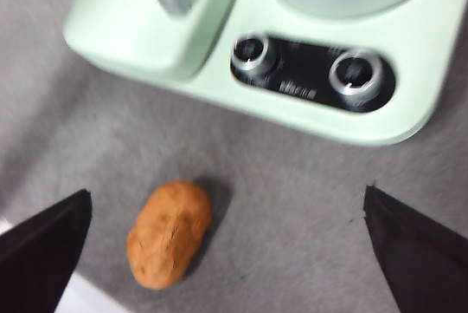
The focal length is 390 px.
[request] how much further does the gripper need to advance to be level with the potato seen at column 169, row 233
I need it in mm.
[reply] 154mm
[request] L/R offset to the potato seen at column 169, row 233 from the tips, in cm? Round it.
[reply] 5cm to the left
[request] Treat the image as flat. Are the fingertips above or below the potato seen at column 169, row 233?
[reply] above
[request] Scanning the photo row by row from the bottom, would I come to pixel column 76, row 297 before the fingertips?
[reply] yes
